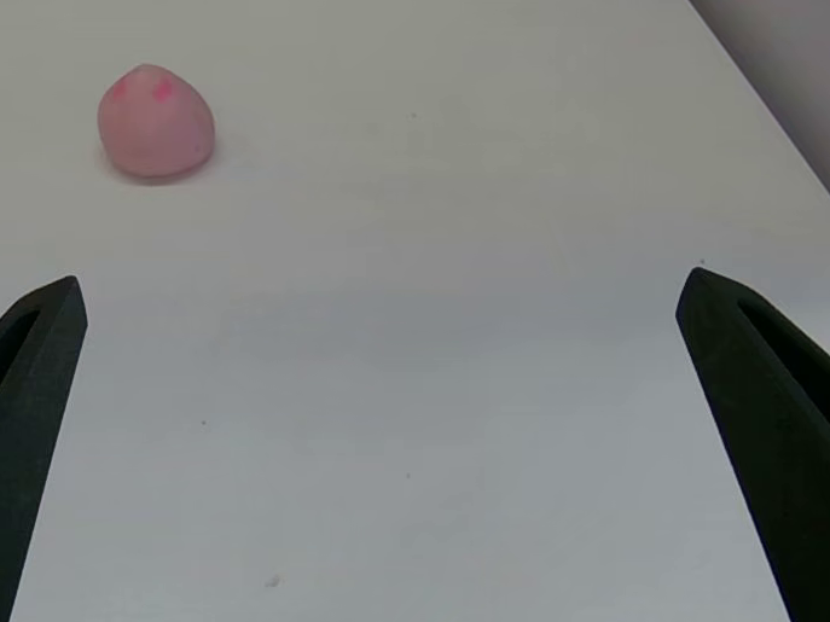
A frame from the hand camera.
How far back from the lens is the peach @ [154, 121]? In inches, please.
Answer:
16.3 inches.
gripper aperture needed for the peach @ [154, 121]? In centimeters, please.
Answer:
6.2 centimeters.
